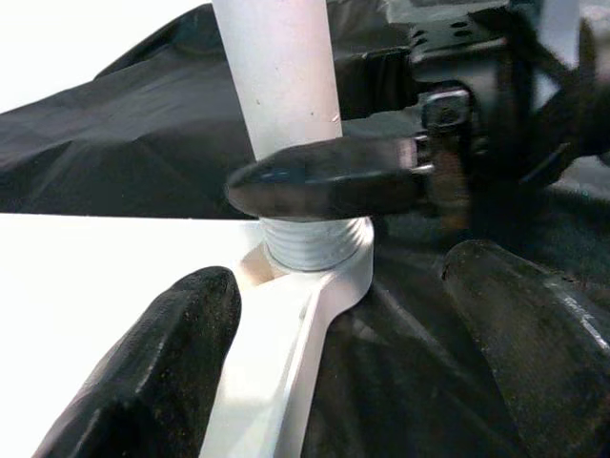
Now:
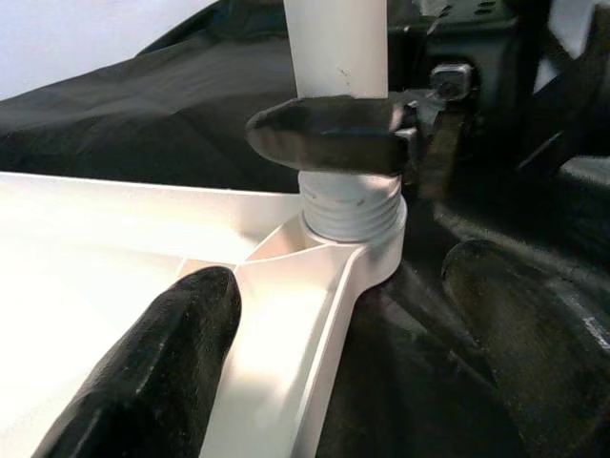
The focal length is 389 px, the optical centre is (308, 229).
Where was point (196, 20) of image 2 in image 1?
[160, 39]
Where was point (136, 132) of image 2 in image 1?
[101, 161]
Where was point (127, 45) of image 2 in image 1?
[90, 67]
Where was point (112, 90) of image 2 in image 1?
[76, 116]
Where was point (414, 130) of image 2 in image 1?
moved
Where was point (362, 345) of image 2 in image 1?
[337, 374]
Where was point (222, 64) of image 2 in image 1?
[187, 84]
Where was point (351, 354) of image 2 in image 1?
[326, 384]
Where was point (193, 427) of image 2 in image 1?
on the gripper
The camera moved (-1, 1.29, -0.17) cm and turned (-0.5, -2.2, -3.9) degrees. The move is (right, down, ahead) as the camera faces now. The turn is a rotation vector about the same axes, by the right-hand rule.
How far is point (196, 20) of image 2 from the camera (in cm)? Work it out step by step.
In image 1: (160, 39)
Lens distortion: small
Without the rotation = (160, 39) rotated by (0.5, 2.2, 3.9) degrees = (189, 28)
Shift in y = 28 - 20 = 8 px, too small to triangulate
Depth ≈ 56.1 cm
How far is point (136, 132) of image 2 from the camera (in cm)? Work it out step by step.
In image 1: (101, 161)
Lens distortion: small
Without the rotation = (101, 161) rotated by (0.5, 2.2, 3.9) degrees = (125, 146)
Shift in y = 146 - 132 = 14 px
Pixels from centre = 146 - 229 = -83 px
Depth = (focal length × move down - pixels from centre × move ahead) / shift = (389 × 1.29 - (-83) × (-0.17)) / 14 = (501.81 - 14.11) / 14 = 487.7 / 14 = 34.8 cm
